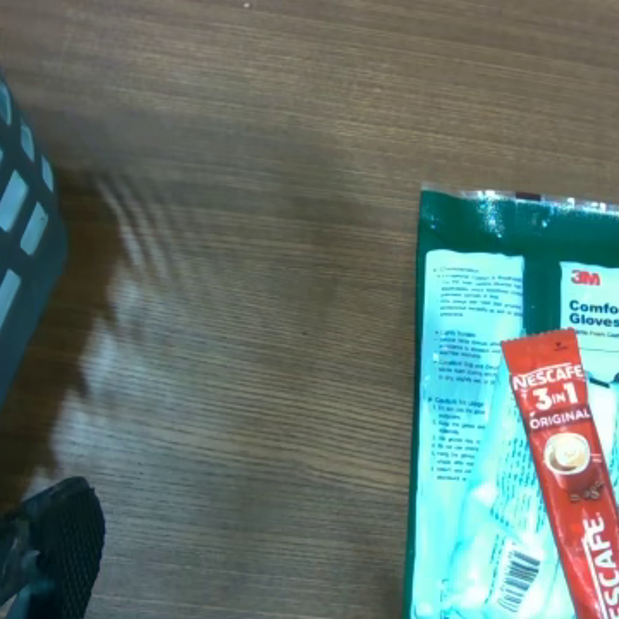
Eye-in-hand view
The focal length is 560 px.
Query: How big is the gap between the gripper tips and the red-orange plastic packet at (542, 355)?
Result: 158 mm
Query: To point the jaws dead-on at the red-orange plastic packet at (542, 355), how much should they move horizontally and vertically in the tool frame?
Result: right by 64 mm, down by 49 mm
